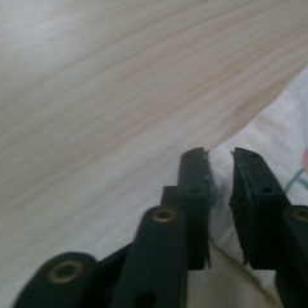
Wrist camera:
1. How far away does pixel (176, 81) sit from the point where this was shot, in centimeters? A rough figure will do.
14 centimeters
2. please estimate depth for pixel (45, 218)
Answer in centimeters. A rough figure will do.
10 centimeters
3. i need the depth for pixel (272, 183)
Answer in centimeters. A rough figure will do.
7 centimeters
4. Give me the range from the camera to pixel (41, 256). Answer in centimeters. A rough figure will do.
9 centimeters
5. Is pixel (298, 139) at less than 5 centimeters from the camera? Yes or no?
no
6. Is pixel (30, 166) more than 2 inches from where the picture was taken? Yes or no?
yes
